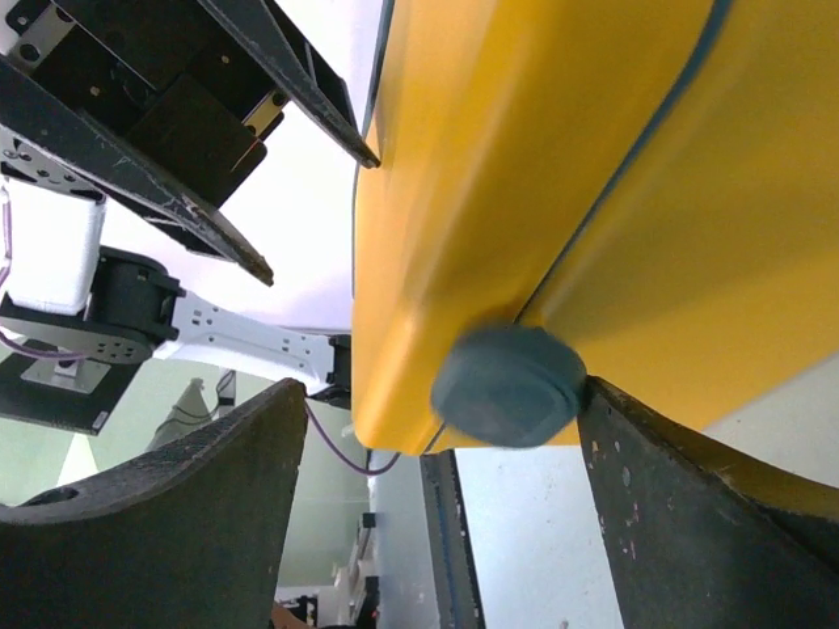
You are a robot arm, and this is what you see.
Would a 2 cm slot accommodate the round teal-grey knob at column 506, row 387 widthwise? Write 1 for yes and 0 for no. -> 0
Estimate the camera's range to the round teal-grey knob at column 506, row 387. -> 13.6 cm
